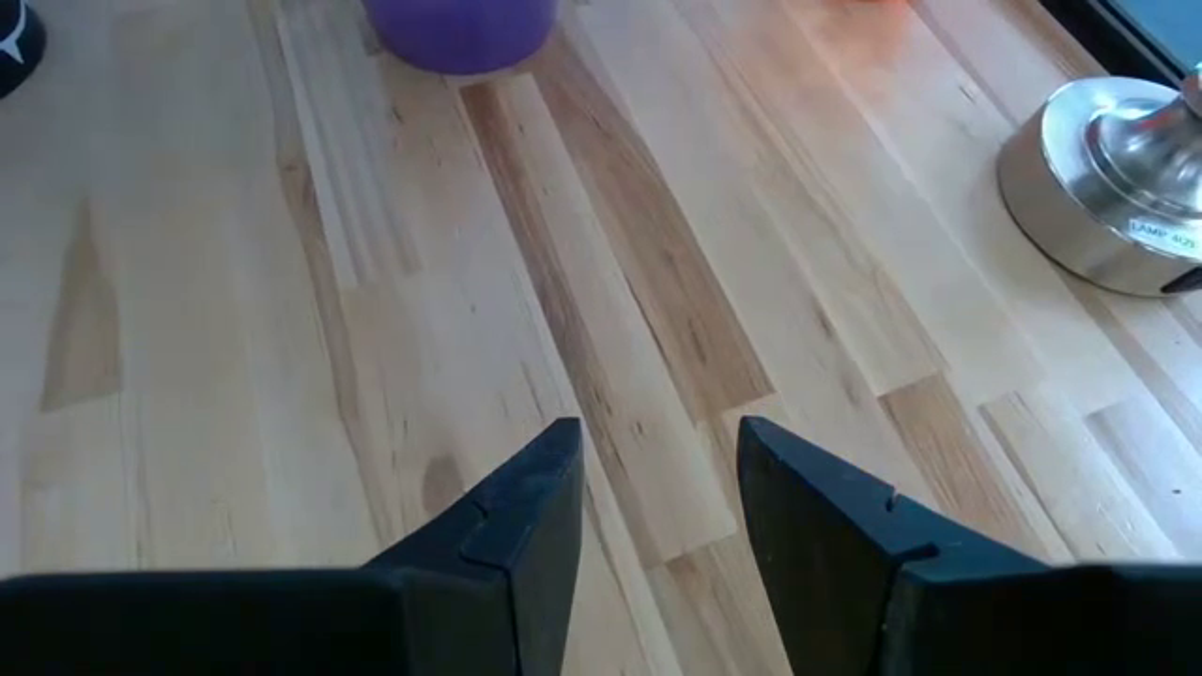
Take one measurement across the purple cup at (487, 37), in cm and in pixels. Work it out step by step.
True span ≈ 9.3 cm
Opposite edges: (382, 37), (545, 37)
Span in pixels = 545 - 382 = 163 px
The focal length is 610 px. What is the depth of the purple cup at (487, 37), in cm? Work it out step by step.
Depth = focal length × true span / span in pixels = 610 × 9.3 / 163 = 34.8 cm
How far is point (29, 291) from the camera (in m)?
0.276
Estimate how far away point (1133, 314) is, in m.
0.318
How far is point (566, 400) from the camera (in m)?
0.274
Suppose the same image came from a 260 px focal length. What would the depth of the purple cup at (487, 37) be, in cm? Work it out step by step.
Depth = focal length × true span / span in pixels = 260 × 9.3 / 163 = 14.8 cm
